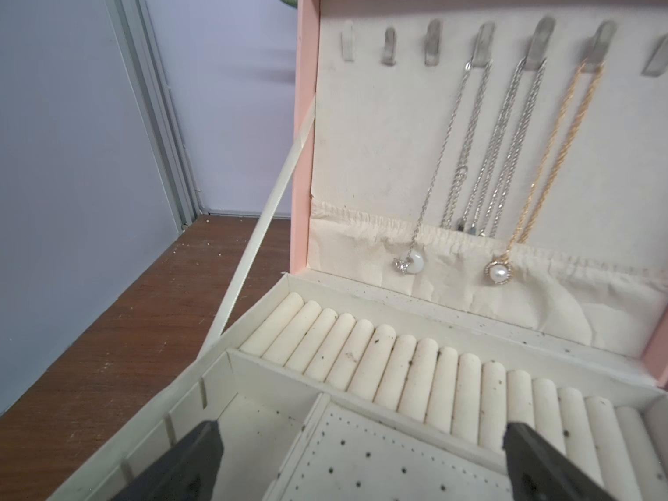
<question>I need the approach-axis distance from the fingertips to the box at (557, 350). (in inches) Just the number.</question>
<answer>2.6</answer>
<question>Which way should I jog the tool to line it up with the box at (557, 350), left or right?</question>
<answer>right</answer>
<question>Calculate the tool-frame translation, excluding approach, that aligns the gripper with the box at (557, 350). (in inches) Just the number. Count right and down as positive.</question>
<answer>[4.5, 1.3]</answer>
